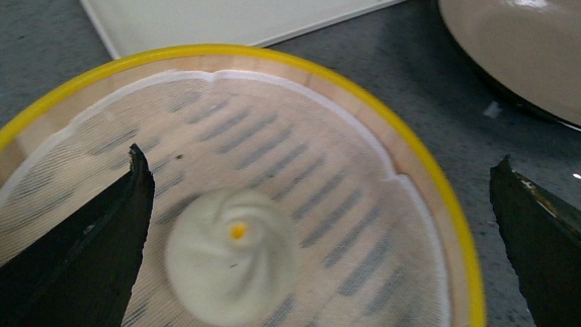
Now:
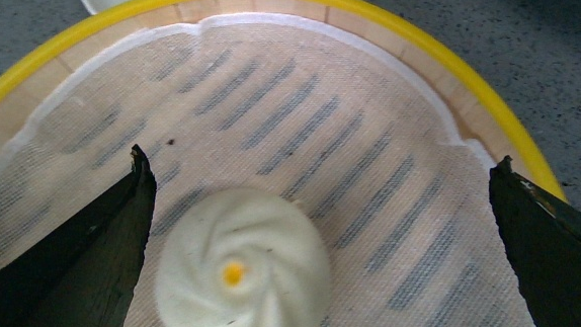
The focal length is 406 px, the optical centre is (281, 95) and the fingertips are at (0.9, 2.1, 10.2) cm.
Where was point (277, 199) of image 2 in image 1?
[265, 196]
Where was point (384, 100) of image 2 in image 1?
[341, 147]
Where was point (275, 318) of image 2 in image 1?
[265, 267]
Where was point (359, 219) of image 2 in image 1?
[319, 227]
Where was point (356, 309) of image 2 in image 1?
[315, 291]
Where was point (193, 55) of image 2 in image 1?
[201, 98]
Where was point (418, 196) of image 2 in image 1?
[363, 216]
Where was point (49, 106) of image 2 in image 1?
[88, 114]
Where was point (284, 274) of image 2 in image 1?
[273, 239]
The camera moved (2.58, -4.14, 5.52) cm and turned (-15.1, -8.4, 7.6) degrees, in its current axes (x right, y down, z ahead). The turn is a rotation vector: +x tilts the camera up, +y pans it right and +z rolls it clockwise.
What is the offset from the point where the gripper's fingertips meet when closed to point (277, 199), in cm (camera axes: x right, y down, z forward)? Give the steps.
Same point in image 1: (265, 196)
Lens distortion: small
Corrected for the turn = (265, 196) rotated by (15.1, 8.4, -7.6) degrees = (331, 85)
Disparity in y = 85 - 199 = -114 px
Pixels from centre = 85 - 95 = -10 px
Depth = (focal length * move down - pixels from centre * move ahead) / disparity = (406 * (-4.14) - (-10) * 5.52) / (-114) = (-1680.84 - (-55.2)) / (-114) = -1625.64 / (-114) = 14.3 cm
Right of the camera = (x - centre x) * depth / focal length = (277 - 281) * 14.3 / 406 = -0.1 cm
Down from the camera = (y - centre y) * depth / focal length = (199 - 95) * 14.3 / 406 = 3.7 cm
From the fingertips = (right, down, depth) - fingertips = (-0.1, 3.7, 14.3) - (0.9, 2.1, 10.2) = (-1.0, 1.6, 4.1) cm
Between the fingers? no
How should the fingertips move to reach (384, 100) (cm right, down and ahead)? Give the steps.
Same point in image 1: (341, 147)
Lens distortion: small
Corrected for the turn = (341, 147) rotated by (15.1, 8.4, -7.6) degrees = (404, 27)
Disparity in y = 27 - 100 = -73 px
Pixels from centre = 27 - 95 = -68 px
Depth = (focal length * move down - pixels from centre * move ahead) / disparity = (406 * (-4.14) - (-68) * 5.52) / (-73) = (-1680.84 - (-375.36)) / (-73) = -1305.48 / (-73) = 17.9 cm
Right of the camera = (x - centre x) * depth / focal length = (384 - 281) * 17.9 / 406 = 4.5 cm
Down from the camera = (y - centre y) * depth / focal length = (100 - 95) * 17.9 / 406 = 0.2 cm
From the fingertips = (right, down, depth) - fingertips = (4.5, 0.2, 17.9) - (0.9, 2.1, 10.2) = (3.6, -1.9, 7.7) cm
Between the fingers? no
